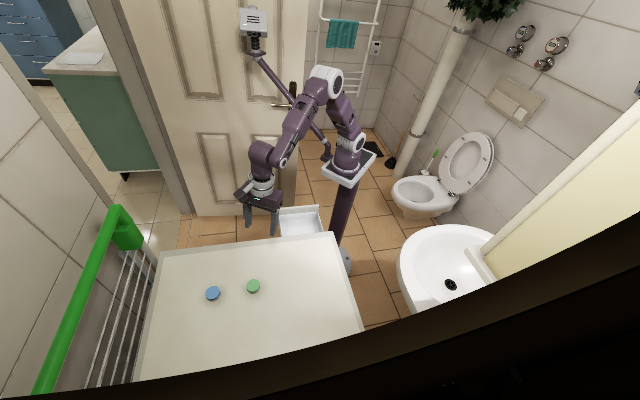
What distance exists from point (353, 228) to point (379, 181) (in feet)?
2.309

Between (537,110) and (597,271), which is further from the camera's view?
(537,110)

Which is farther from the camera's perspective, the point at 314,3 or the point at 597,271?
the point at 314,3

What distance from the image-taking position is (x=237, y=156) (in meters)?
1.621

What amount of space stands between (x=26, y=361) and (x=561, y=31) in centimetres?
226.3

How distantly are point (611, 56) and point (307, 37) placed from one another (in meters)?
2.064

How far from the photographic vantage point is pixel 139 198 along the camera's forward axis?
2044 millimetres

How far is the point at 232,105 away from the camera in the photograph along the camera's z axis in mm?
1374

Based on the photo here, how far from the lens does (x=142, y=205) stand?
200.1 centimetres

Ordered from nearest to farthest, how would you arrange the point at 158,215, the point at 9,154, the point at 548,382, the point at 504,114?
1. the point at 9,154
2. the point at 548,382
3. the point at 504,114
4. the point at 158,215

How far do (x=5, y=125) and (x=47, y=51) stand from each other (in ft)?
11.744

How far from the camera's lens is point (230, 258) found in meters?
0.858

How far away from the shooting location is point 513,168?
61.13 inches

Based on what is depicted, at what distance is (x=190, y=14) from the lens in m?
1.068

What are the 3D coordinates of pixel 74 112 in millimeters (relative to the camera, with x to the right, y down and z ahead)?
(-1638, -584, 1678)

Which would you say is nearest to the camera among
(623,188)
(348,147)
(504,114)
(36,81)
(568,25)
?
(623,188)

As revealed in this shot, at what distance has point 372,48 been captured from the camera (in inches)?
97.54

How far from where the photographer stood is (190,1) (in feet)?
3.403

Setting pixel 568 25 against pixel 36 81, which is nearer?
pixel 568 25

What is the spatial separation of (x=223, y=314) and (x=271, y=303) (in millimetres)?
139

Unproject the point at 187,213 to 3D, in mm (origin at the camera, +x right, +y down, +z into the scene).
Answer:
(-1046, 107, 1986)

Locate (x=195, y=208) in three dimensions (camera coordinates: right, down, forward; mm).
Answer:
(-948, 65, 1916)

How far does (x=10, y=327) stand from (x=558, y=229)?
0.912 m
